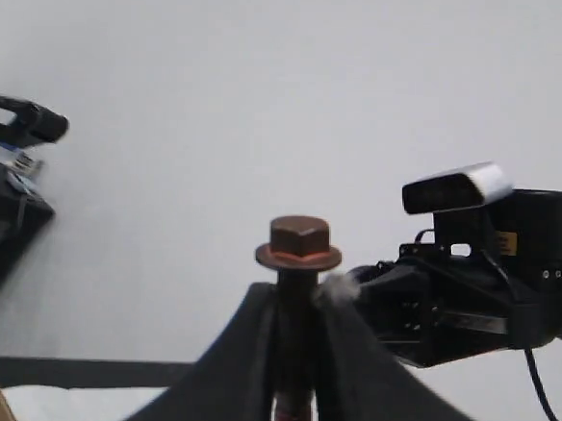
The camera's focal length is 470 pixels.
<question>distance from camera to pixel (x=271, y=182)?</question>
<answer>About 76.3 cm</answer>
<question>Let me know the depth of pixel (x=280, y=405).</question>
<answer>About 11.0 cm</answer>
<question>Which is nearer to us in this shot, pixel (x=556, y=324) or the bolt seen at (x=298, y=254)?</question>
<answer>The bolt seen at (x=298, y=254)</answer>
<question>Where along the depth axis is pixel (x=391, y=401), counting from the camera?</question>
<answer>About 7.0 cm</answer>
<question>how far away is pixel (x=281, y=398) from the camera in this shot</question>
<answer>About 11.0 cm</answer>
